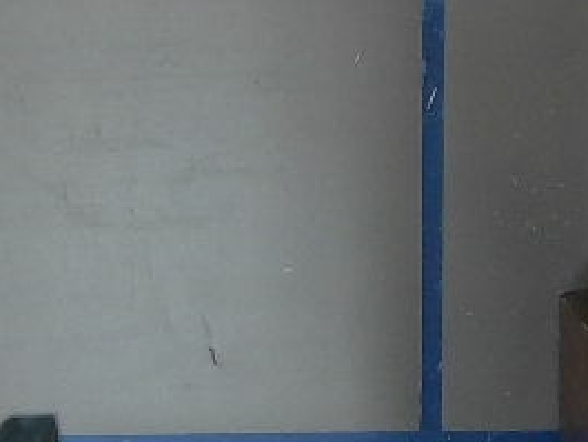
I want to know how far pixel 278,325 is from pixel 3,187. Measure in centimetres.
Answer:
Best guess: 14.1 centimeters.
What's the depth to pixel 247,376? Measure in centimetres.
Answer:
49.1 centimeters from the camera.
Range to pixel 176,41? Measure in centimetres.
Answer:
It's about 45.5 centimeters away.
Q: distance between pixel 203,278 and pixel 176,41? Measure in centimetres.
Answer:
Straight line: 10.9 centimeters.
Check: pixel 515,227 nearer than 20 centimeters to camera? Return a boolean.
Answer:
false
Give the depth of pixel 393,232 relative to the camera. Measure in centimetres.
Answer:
The depth is 47.3 centimeters.
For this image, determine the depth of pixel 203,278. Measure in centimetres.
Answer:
I'd say 48.1 centimeters.
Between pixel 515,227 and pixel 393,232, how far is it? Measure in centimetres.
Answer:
Close to 5.5 centimeters.
